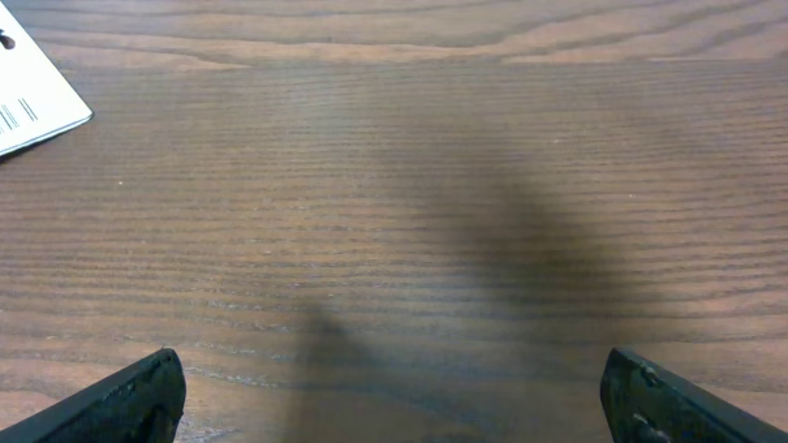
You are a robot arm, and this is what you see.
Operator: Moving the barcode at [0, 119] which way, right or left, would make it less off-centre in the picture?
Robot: Right.
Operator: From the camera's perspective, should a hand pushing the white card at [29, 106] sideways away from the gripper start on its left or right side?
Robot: Right.
